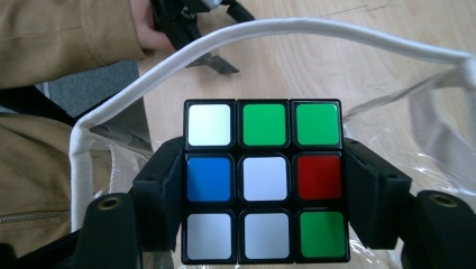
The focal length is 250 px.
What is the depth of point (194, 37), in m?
0.284
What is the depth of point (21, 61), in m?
0.309
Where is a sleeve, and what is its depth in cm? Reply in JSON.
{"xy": [69, 36], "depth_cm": 30.3}
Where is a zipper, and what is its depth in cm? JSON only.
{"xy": [30, 215], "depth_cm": 26.8}
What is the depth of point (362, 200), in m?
0.076
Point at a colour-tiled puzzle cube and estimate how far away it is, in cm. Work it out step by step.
Location: (265, 207)
Edges: (183, 182), (344, 182)
Size in pixels = 344 − 183 = 161 px
True size ≈ 5.7 cm
Distance from the camera = focal length × true size ÷ size in pixels = 250 × 5.7 ÷ 161 = 8.9 cm
